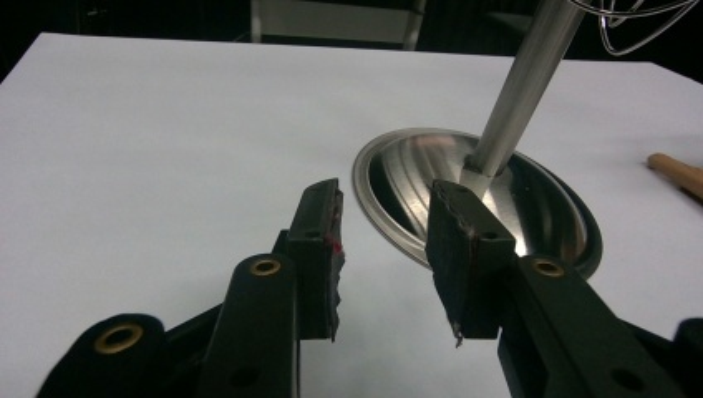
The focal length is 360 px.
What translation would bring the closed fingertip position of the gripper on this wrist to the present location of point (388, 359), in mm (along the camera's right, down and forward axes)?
(4, 57, 21)

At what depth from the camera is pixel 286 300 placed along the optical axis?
0.205ft

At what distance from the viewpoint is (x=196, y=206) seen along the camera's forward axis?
0.578 ft

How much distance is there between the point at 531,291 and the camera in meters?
0.063

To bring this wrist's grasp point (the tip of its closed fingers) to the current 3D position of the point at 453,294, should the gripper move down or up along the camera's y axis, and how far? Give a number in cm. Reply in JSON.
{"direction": "down", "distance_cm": 2.0}

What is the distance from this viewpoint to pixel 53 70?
258 mm

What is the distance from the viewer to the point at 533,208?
0.692 feet

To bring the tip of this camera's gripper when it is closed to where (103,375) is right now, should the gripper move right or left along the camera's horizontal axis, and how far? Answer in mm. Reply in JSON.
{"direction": "left", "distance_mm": 44}

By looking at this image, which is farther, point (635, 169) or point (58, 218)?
point (635, 169)

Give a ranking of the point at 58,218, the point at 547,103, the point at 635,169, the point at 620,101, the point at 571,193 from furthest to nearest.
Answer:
1. the point at 620,101
2. the point at 547,103
3. the point at 635,169
4. the point at 571,193
5. the point at 58,218

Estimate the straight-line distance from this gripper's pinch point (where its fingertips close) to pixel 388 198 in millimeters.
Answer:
89

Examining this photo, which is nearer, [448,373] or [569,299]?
[569,299]

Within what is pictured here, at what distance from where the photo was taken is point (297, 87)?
30.1cm

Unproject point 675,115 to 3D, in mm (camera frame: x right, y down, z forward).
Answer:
(363, -95, 401)

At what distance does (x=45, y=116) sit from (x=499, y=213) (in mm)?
273

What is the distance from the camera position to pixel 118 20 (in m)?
1.541

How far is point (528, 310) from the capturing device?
0.062 meters

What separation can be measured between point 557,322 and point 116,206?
0.182 meters

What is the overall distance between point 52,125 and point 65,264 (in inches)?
4.49

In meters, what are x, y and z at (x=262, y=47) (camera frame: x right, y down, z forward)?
(-0.089, -0.152, 0.358)

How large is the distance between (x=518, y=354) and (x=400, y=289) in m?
0.094

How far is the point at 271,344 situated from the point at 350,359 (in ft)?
0.281

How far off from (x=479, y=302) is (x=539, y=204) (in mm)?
163

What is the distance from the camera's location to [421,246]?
0.176 m

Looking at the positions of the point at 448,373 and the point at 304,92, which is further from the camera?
the point at 304,92

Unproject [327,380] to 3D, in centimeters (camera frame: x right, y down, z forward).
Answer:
(-0.8, 6.2, 12.3)

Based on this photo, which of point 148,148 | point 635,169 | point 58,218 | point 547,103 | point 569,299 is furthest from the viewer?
point 547,103
